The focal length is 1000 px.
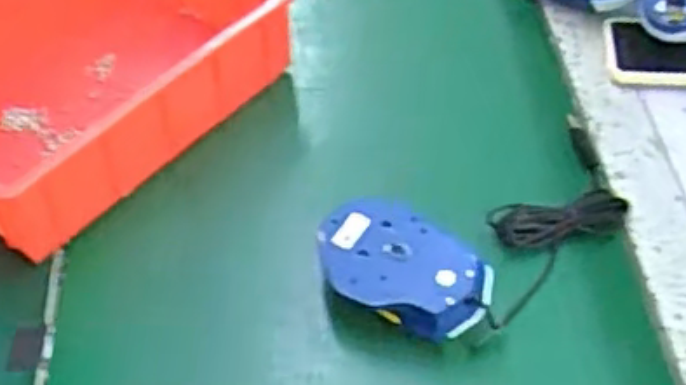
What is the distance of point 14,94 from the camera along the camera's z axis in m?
0.791

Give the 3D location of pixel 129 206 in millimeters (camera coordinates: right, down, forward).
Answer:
(-165, 11, 773)

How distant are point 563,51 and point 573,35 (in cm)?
1.6

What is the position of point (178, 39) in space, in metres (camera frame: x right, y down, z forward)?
(-0.136, -0.127, 0.823)

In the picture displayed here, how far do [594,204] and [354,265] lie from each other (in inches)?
7.30

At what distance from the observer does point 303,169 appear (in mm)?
753

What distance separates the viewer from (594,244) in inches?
27.38

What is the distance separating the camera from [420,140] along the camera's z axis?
0.753 m

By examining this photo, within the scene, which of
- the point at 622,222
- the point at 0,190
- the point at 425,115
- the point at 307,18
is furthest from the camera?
the point at 307,18

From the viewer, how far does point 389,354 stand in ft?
2.137

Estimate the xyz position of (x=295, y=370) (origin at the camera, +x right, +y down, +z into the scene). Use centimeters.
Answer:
(-3.1, 11.4, 64.6)

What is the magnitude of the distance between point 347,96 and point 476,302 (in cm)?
25.0

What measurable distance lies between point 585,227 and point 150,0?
0.392 metres

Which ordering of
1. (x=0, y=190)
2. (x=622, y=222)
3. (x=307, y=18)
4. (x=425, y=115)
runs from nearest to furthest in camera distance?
(x=0, y=190) < (x=622, y=222) < (x=425, y=115) < (x=307, y=18)

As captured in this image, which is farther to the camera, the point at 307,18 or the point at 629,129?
the point at 307,18

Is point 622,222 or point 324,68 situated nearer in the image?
point 622,222

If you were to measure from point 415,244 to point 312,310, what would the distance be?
81mm

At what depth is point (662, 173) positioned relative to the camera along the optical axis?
2.439 feet

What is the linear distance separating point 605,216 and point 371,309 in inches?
7.27

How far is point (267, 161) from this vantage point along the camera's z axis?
0.771 m

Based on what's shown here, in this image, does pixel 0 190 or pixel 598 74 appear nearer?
pixel 0 190

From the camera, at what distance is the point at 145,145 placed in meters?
0.738

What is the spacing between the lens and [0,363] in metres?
0.645
